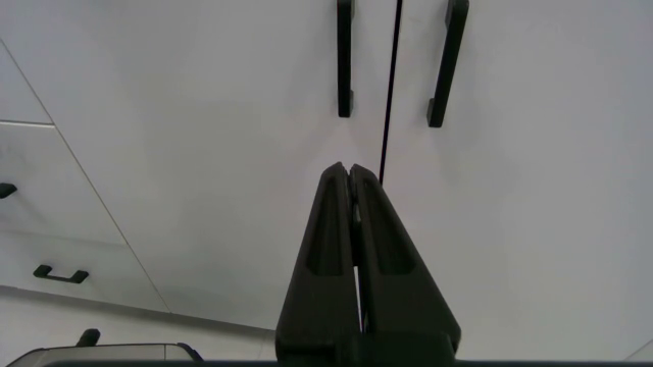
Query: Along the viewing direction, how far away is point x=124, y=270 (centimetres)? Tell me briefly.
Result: Around 56.9cm.
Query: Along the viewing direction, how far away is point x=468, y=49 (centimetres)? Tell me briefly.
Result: Around 24.4cm.
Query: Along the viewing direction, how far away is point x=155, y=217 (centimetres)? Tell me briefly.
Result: Around 45.3cm.
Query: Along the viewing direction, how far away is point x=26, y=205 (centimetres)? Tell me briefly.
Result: Around 48.9cm.
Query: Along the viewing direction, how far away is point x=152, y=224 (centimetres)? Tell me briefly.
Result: Around 46.5cm.
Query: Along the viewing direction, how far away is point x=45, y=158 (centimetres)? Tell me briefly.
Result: Around 41.1cm.
